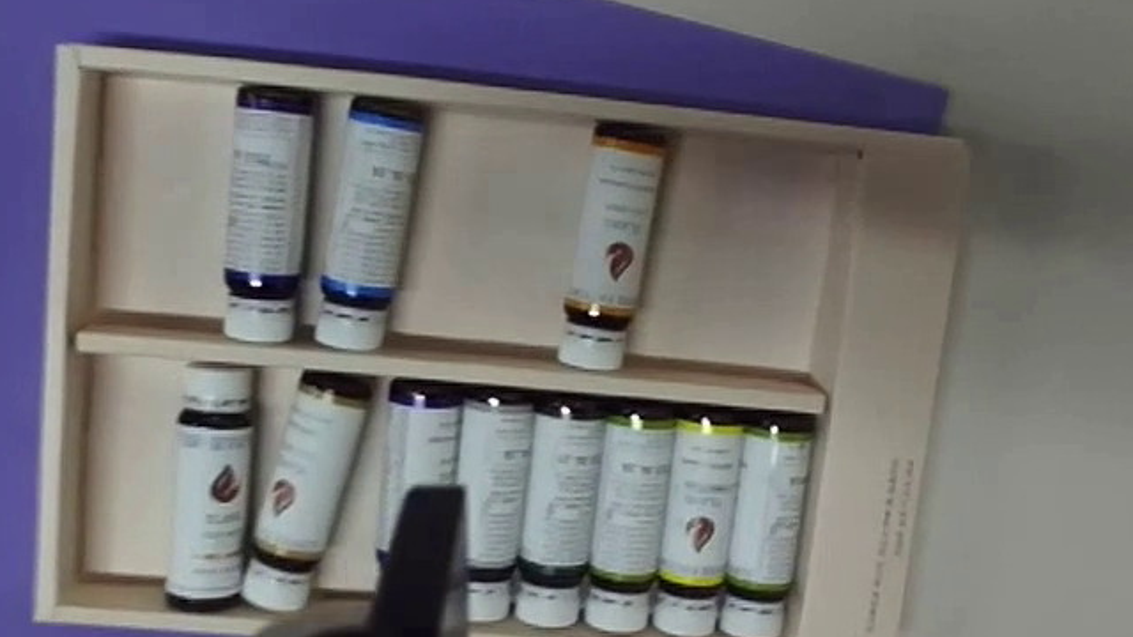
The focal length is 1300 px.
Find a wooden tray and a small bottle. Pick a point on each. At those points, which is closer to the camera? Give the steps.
Wooden tray: pixel (806, 232), depth ≈ 44.6 cm
Small bottle: pixel (381, 158), depth ≈ 40.3 cm
Comparison: 40.3 < 44.6
Closer to the camera: small bottle
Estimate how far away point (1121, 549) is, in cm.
49.1
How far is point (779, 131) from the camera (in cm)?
41.4
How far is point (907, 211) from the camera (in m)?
0.425
